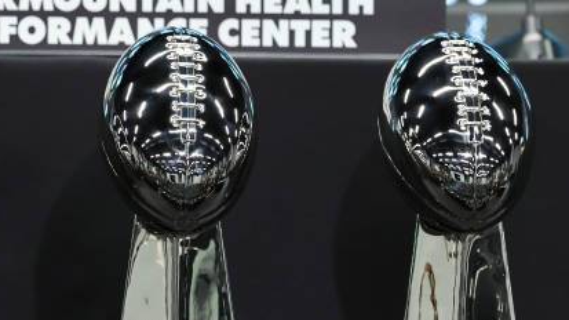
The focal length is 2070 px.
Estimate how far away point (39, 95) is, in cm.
244.0
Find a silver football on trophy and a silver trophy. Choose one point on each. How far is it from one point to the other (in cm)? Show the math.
Silver football on trophy: pixel (178, 128), depth ≈ 216.6 cm
Silver trophy: pixel (177, 306), depth ≈ 224.8 cm
Difference in the image plane ≈ 18.7 cm
Depth difference = 224.8 - 216.6 = 8.2 cm
Distance = √(difference in the image plane² + depth difference²) = √(18.7² + 8.2²) = 20.4 cm
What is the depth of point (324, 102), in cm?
245.1
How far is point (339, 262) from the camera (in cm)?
244.5
